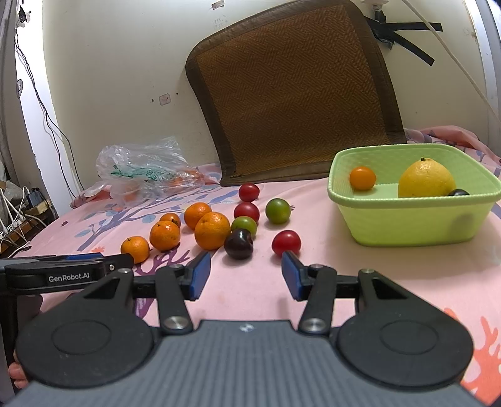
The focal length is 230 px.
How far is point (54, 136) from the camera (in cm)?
67.3
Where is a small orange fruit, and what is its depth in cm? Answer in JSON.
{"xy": [213, 228], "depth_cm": 23.6}
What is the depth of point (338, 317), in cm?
12.8
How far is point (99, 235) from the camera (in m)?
0.371
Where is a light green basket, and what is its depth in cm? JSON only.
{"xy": [379, 218], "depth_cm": 15.5}
